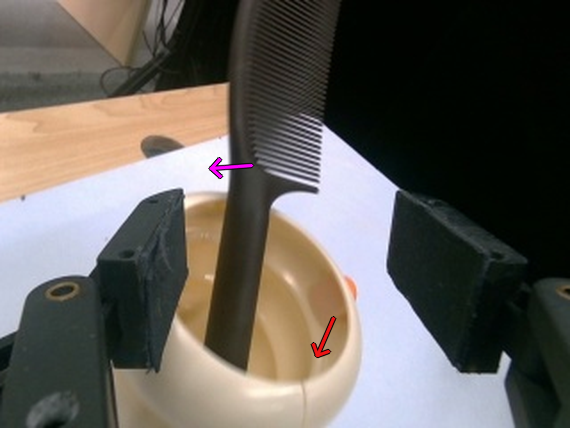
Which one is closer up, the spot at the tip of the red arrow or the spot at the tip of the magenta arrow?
spot at the tip of the red arrow
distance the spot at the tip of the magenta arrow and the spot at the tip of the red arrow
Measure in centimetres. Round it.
22
